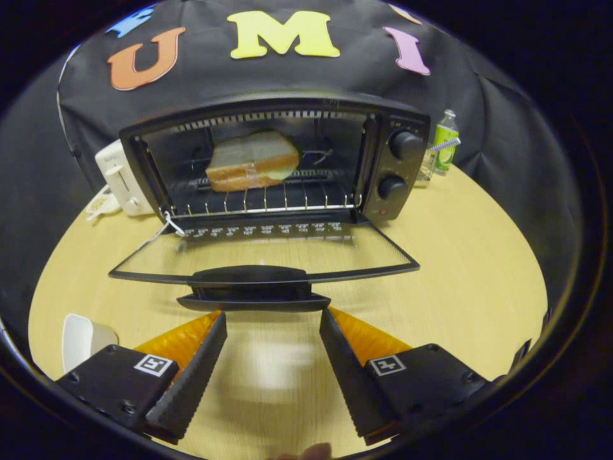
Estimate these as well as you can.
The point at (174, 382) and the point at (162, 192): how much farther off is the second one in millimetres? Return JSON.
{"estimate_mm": 147}
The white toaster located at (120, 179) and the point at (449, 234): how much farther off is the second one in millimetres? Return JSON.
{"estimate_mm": 65}
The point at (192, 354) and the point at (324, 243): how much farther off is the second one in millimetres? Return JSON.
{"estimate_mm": 181}
